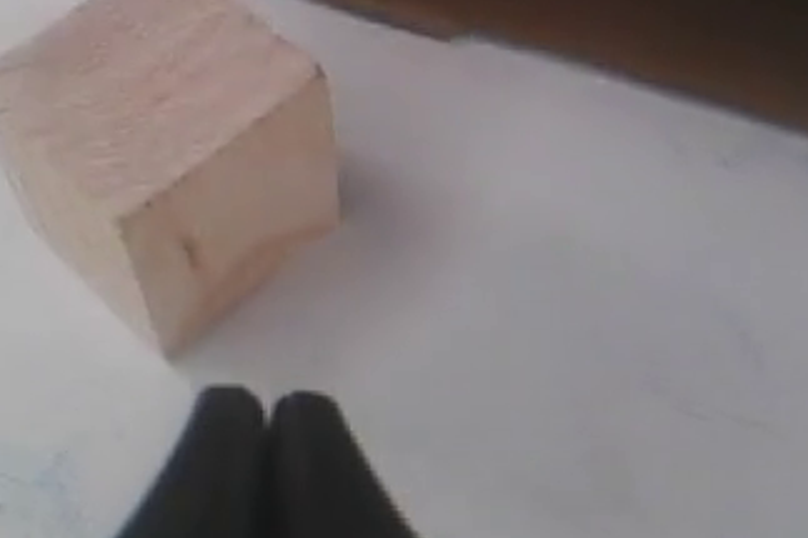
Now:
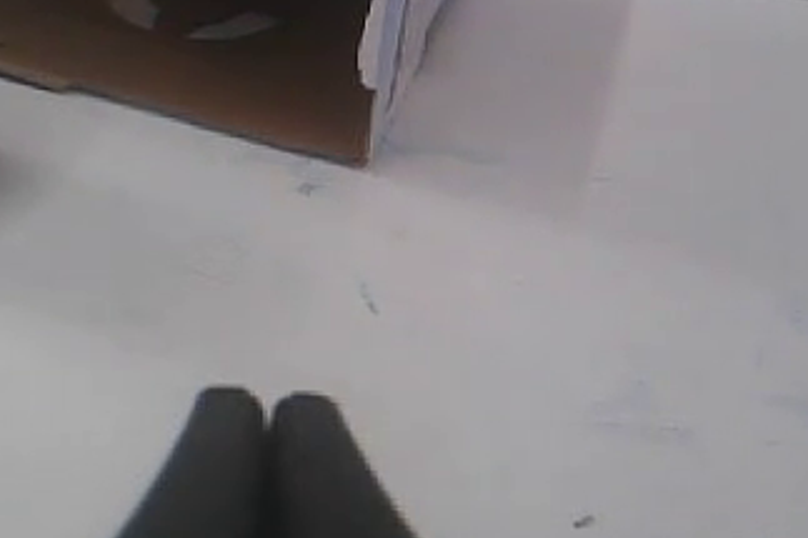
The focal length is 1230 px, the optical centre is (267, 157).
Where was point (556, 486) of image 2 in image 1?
out of view
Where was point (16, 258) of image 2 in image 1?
[426, 384]
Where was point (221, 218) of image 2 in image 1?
[718, 287]
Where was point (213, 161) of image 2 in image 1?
[690, 162]
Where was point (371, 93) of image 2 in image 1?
out of view
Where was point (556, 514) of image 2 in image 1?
out of view
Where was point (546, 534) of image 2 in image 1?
out of view
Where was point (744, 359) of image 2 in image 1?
out of view
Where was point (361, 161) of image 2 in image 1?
out of view
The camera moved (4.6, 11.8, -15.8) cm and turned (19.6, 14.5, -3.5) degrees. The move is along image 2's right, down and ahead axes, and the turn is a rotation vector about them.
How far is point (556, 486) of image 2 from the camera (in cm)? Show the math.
Match in image 1: out of view, so can't triangulate
Depth by eye ≈ 35.5 cm
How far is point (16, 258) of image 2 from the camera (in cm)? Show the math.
Match in image 1: (426, 384)
Lens distortion: small
Without the rotation = (426, 384) rotated by (-19.6, -14.5, 3.5) degrees = (80, 872)
Parallax in y = 872 - 258 = 614 px
Pixels from centre = 872 - 157 = 715 px
Depth = (focal length * move down - pixels from centre * move ahead) / parallax = (1230 * 11.8 - 715 * (-15.8)) / 614 = (14514 - (-11297)) / 614 = 25811 / 614 = 42.0 cm
